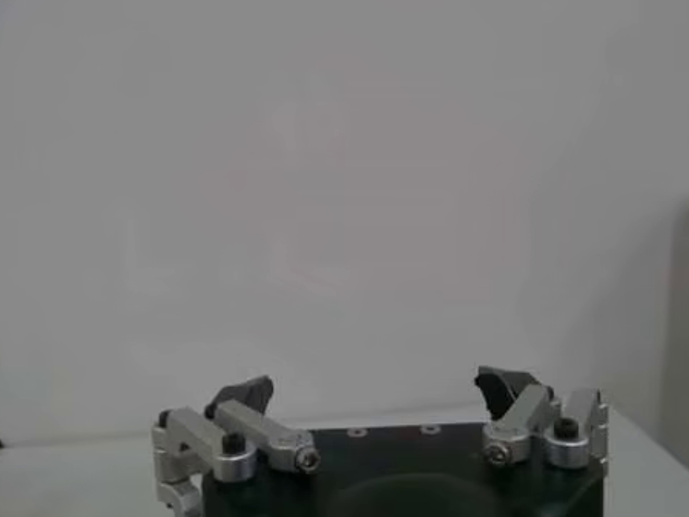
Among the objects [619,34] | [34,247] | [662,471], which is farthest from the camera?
[34,247]

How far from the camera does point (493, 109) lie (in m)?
0.528

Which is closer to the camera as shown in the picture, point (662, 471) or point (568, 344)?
point (662, 471)

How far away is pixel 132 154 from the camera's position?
55.8 cm

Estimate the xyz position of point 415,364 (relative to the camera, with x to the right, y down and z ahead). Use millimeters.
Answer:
(82, 123, 585)

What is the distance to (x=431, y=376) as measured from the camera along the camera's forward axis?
58.7 centimetres

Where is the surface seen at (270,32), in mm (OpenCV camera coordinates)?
(-77, -235, 529)

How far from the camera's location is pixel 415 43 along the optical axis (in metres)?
0.522

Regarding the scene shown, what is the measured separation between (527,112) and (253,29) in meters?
0.298

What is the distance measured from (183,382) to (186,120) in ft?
0.996

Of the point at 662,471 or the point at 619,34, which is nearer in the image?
the point at 662,471

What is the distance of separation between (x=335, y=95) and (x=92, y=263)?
33.5cm

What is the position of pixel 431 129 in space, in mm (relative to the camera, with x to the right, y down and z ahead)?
(92, -136, 535)

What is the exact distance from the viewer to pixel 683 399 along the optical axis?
1.837 ft

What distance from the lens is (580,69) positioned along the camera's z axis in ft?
1.694

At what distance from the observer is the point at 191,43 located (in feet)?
1.757

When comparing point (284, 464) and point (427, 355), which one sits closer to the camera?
point (284, 464)

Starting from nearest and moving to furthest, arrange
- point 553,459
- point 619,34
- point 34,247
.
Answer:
1. point 553,459
2. point 619,34
3. point 34,247

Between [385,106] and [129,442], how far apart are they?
0.489 meters

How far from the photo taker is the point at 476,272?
560 millimetres

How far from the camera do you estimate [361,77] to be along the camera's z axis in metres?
0.531

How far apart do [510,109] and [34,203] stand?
1.757 ft

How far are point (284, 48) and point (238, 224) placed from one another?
19.3 cm
